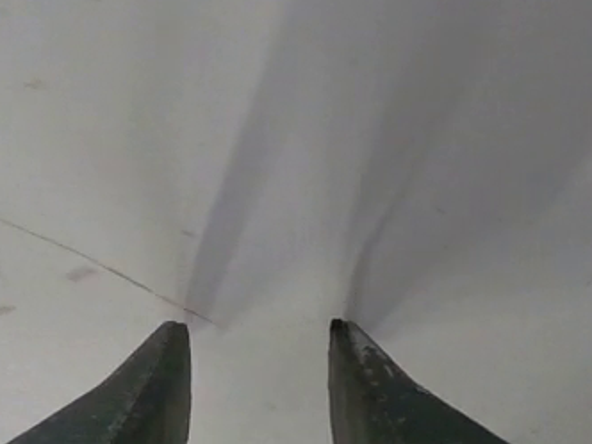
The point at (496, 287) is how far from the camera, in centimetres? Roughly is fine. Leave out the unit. 15
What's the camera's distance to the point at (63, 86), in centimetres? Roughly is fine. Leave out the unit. 14
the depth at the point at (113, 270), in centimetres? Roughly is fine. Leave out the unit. 15
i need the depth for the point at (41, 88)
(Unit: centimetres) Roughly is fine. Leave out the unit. 14
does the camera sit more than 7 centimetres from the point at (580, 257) yes
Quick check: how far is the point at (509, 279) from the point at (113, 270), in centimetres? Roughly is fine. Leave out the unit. 8
